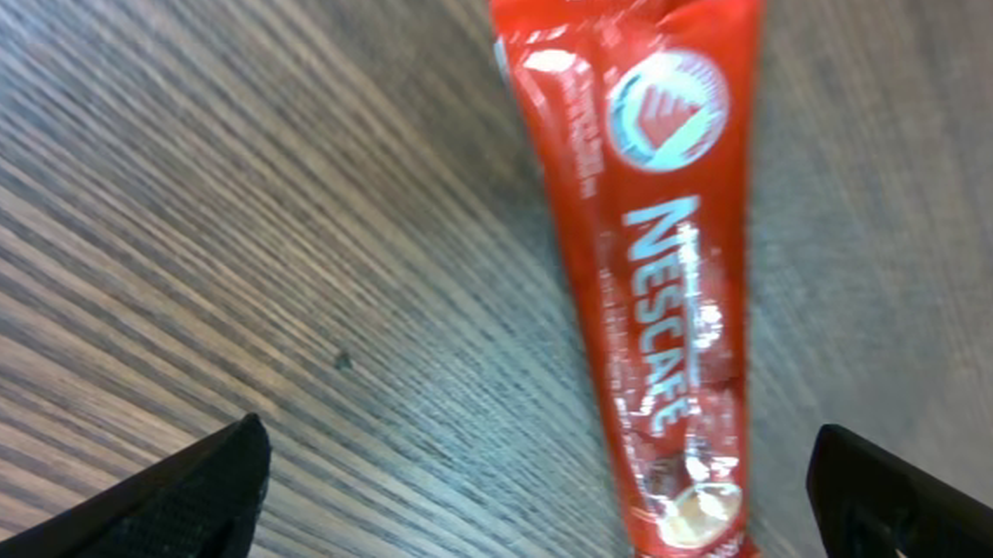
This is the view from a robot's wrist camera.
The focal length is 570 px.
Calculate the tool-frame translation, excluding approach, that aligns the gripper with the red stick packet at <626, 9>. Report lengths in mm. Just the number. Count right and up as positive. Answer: [11, 68]
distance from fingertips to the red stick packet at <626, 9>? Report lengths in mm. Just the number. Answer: 70
